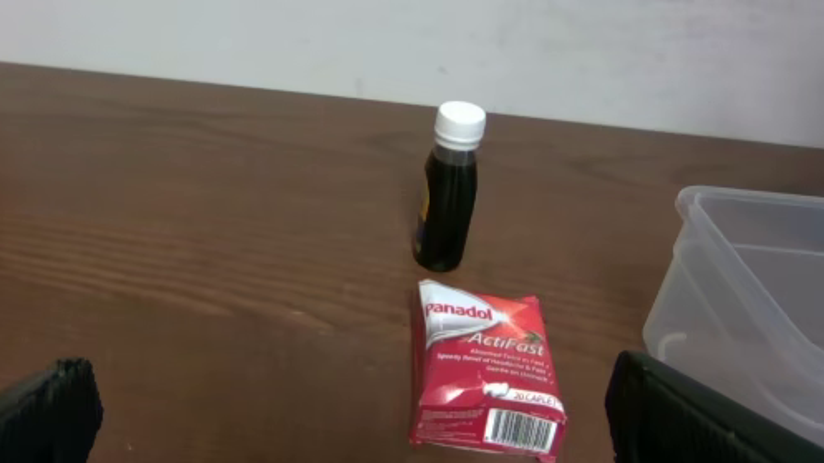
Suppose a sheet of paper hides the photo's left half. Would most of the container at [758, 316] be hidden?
No.
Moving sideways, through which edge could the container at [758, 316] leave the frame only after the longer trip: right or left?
Left.
